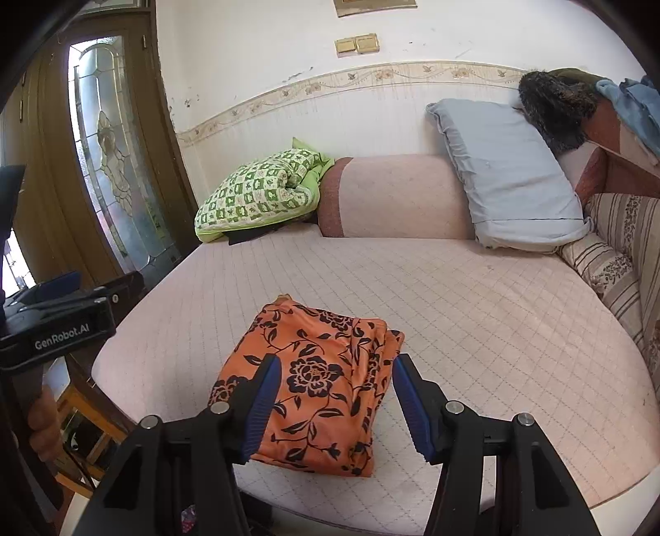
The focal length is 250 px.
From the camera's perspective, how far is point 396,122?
820mm

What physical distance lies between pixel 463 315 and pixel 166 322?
0.715 m

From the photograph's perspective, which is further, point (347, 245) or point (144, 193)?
point (144, 193)

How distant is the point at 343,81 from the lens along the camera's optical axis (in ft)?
2.530

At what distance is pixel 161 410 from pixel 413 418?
0.472m

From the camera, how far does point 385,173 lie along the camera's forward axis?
738mm

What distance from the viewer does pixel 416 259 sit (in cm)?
62.3

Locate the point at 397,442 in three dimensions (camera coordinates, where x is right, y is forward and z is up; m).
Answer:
(0.081, 0.274, -0.192)

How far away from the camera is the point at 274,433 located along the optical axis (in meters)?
0.265

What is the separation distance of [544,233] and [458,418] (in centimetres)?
65.4

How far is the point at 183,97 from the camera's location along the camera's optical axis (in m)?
0.954

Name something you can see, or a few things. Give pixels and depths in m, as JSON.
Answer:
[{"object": "green checked quilt", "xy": [256, 194], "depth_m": 0.725}]

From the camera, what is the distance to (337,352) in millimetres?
357

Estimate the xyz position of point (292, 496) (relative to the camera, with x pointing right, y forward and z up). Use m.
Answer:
(-0.052, 0.243, -0.264)

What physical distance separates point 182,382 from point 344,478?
341mm

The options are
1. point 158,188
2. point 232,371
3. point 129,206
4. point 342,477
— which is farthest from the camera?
point 158,188

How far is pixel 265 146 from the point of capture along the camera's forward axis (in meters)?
1.054

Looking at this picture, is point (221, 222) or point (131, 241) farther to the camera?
point (131, 241)
